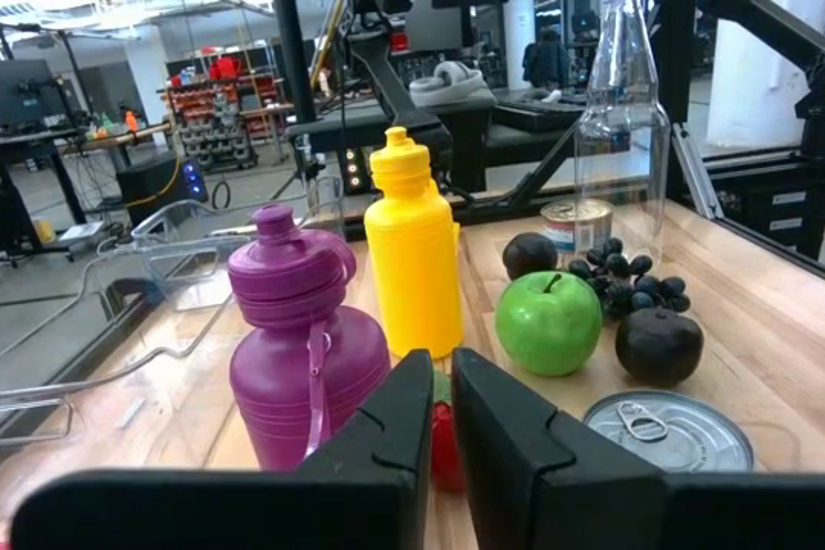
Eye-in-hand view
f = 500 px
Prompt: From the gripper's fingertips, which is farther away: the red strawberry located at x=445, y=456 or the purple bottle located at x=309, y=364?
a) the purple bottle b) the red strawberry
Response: b) the red strawberry

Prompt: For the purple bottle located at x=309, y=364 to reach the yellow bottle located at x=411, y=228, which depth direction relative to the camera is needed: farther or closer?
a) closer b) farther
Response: b) farther

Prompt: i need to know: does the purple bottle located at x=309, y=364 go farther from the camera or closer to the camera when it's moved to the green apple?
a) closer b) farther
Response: b) farther

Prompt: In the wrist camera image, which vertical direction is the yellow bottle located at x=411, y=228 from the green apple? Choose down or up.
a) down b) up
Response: b) up

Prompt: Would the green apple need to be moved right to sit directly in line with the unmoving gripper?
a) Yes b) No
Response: b) No

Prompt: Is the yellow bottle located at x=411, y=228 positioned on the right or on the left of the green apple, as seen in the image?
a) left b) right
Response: a) left

